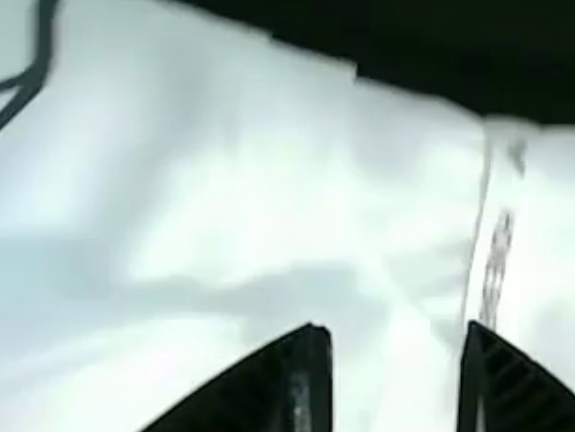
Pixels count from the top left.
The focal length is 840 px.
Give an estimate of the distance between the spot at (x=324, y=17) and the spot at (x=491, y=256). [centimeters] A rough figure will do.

Approximately 6 centimeters

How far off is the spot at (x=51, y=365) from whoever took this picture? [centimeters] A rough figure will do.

Approximately 18 centimeters

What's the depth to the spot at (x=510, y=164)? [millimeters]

Approximately 172 millimeters

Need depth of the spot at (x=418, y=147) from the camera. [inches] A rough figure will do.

Approximately 7 inches

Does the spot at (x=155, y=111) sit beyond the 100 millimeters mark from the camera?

Yes

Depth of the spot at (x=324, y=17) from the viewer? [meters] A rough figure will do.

Approximately 0.17 meters

